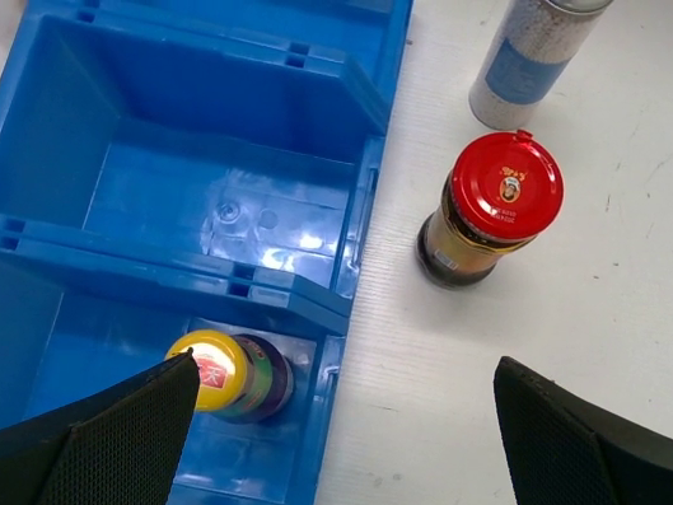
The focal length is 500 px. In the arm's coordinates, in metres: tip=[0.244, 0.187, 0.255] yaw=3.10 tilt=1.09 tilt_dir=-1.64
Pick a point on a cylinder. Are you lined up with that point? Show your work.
Cylinder: pixel (541, 32)
Going straight down, the gripper lands at: (341, 396)
Offset right in the image ≈ 0.129 m
Offset up in the image ≈ 0.237 m
Image right, in the arm's axes = (cos(yaw), sin(yaw)) = (cos(3.10), sin(3.10)) = (-0.999, 0.042)
Image up, in the arm's axes = (-sin(yaw), cos(yaw)) = (-0.042, -0.999)
Move = offset right * image right + offset up * image up = 0.129 * (-0.999, 0.042) + 0.237 * (-0.042, -0.999) = (-0.139, -0.231) m
Target = tip + move = (0.244, 0.187) + (-0.139, -0.231) = (0.105, -0.044) m
Distance to move = sqrt((-0.139)^2 + (-0.231)^2) = 0.270 m
Lined up (within 0.02 m)? 0.270 >= 0.02, so no
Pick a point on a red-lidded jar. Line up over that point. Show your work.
Red-lidded jar: pixel (501, 196)
Going straight down, the gripper lands at: (341, 396)
Offset right in the image ≈ 0.090 m
Offset up in the image ≈ 0.109 m
Image right, in the arm's axes = (cos(yaw), sin(yaw)) = (cos(3.10), sin(3.10)) = (-0.999, 0.042)
Image up, in the arm's axes = (-sin(yaw), cos(yaw)) = (-0.042, -0.999)
Move = offset right * image right + offset up * image up = 0.090 * (-0.999, 0.042) + 0.109 * (-0.042, -0.999) = (-0.094, -0.105) m
Target = tip + move = (0.244, 0.187) + (-0.094, -0.105) = (0.150, 0.082) m
Distance to move = sqrt((-0.094)^2 + (-0.105)^2) = 0.141 m
Already lined up (within 0.02 m)? 0.141 >= 0.02, so no
